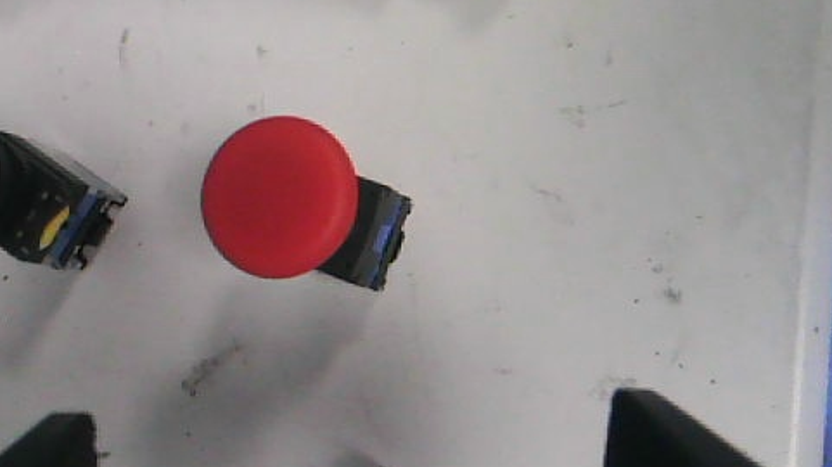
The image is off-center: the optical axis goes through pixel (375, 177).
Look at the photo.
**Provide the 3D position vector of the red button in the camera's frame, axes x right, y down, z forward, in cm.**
-2.2, 0.4, 19.2

